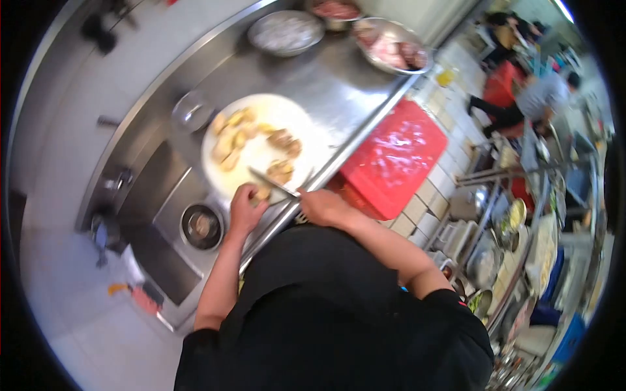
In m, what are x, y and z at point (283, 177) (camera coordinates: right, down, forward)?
(-0.088, -0.021, 0.573)

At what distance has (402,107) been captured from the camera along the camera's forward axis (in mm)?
1016

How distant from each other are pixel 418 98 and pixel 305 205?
1.917 metres

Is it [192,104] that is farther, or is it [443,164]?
[443,164]

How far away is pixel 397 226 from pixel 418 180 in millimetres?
614

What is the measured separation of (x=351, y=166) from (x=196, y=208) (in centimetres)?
81.9

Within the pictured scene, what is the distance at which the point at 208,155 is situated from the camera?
1.821 ft

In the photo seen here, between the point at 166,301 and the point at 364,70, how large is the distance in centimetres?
137.4

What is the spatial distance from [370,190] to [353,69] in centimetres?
58.4

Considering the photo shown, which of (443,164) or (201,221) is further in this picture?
(443,164)

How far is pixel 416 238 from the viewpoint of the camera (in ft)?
4.841

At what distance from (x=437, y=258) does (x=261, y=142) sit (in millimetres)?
1377

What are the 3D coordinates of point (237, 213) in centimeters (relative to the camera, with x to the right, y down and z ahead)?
(-19.0, 7.1, 47.5)

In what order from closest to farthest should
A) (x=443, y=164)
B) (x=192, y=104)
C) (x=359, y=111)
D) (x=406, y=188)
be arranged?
(x=192, y=104) → (x=359, y=111) → (x=406, y=188) → (x=443, y=164)

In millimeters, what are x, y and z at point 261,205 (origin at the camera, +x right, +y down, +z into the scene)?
(-139, 55, 521)

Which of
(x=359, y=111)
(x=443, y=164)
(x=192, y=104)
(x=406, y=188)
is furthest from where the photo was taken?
(x=443, y=164)

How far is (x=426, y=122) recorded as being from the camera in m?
1.028

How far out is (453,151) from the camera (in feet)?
5.375

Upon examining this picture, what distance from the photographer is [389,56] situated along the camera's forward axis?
669 mm

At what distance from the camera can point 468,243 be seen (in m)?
1.008

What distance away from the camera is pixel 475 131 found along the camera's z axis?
1.640 m

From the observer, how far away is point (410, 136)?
1.007m
